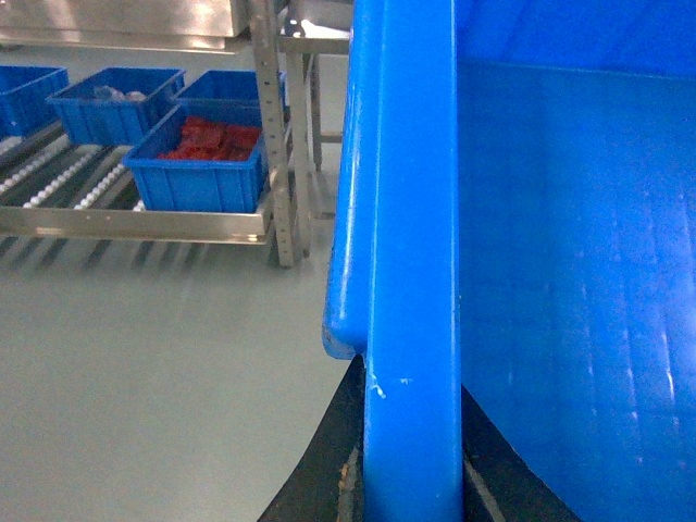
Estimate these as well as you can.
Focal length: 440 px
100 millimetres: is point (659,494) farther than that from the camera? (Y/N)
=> Y
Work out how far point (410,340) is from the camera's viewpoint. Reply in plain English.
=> The depth is 72 millimetres.
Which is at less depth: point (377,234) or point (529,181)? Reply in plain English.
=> Point (377,234), by the look of it.
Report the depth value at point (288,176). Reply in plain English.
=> About 1441 millimetres.
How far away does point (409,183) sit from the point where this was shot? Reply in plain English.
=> Its depth is about 79 millimetres.
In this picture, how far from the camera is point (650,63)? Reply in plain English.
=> 283 millimetres.
